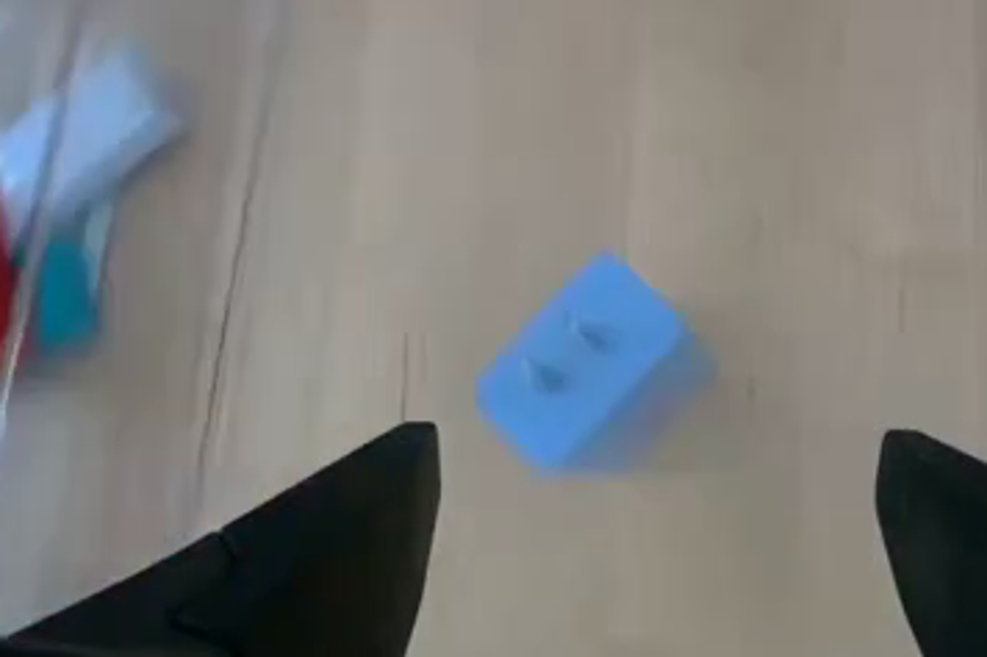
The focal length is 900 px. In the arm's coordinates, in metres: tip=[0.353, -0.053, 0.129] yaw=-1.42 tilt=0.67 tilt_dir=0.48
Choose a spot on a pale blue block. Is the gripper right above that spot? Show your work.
Pale blue block: pixel (597, 370)
Spot straight below the gripper: (743, 520)
Gap right in the picture: about -0.028 m
Gap up in the picture: about 0.033 m
Picture right, in the arm's axes = (cos(yaw), sin(yaw)) = (cos(-1.42), sin(-1.42)) = (0.150, -0.989)
Picture up, in the arm's axes = (-sin(yaw), cos(yaw)) = (0.989, 0.150)
Move = gap right * picture right + gap up * picture up = -0.028 * (0.150, -0.989) + 0.033 * (0.989, 0.150) = (0.028, 0.033) m
New position = tip + move = (0.353, -0.053) + (0.028, 0.033) = (0.381, -0.020) m
Distance to move = sqrt(0.028^2 + 0.033^2) = 0.043 m
Lined up (within 0.02 m)? 0.043 >= 0.02, so no
